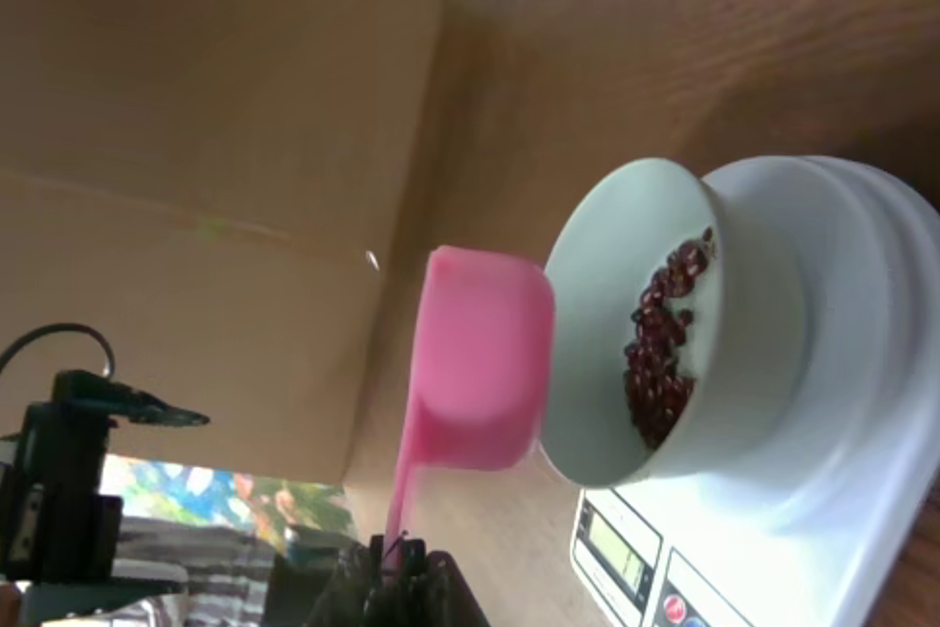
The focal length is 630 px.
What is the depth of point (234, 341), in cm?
102.4
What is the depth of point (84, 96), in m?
0.893
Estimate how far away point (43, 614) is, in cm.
33.4
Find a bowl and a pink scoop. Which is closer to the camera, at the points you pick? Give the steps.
Bowl: pixel (652, 207), depth ≈ 24.6 cm
Pink scoop: pixel (479, 380), depth ≈ 10.8 cm
Comparison: 10.8 < 24.6
Answer: pink scoop
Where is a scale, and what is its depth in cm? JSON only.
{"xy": [734, 555], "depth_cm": 23.3}
